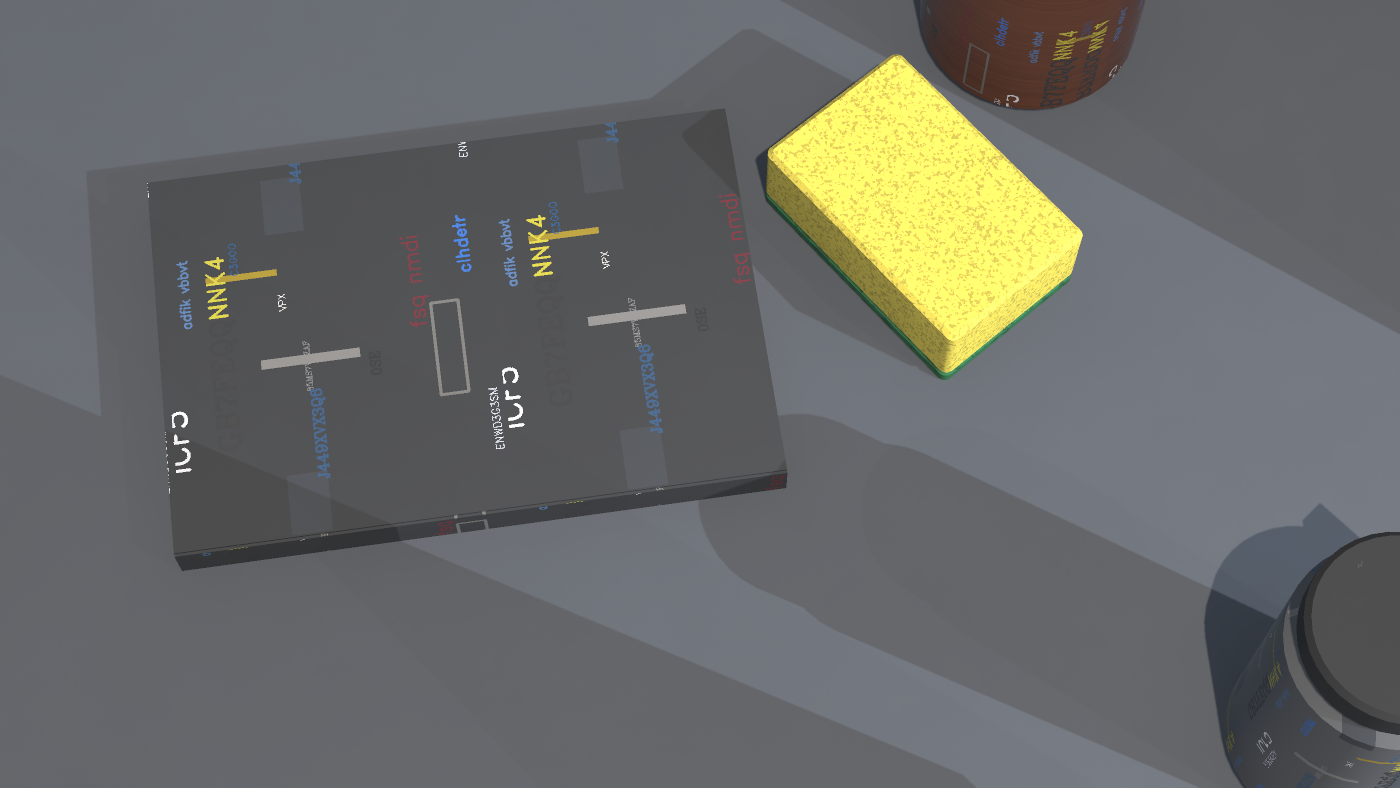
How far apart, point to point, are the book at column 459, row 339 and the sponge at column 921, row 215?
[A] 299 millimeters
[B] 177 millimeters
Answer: B
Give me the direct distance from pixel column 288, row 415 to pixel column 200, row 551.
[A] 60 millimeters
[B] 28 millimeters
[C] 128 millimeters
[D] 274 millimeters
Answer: A
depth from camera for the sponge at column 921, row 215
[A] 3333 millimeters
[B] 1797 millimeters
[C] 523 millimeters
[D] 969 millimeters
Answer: D
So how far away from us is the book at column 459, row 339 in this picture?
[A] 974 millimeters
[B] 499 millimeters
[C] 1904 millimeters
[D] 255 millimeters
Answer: A
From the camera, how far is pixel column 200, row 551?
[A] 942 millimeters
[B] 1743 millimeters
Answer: A
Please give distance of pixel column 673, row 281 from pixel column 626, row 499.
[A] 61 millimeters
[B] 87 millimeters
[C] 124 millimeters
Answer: B
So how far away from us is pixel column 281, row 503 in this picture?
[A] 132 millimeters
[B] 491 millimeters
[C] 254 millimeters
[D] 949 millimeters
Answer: D
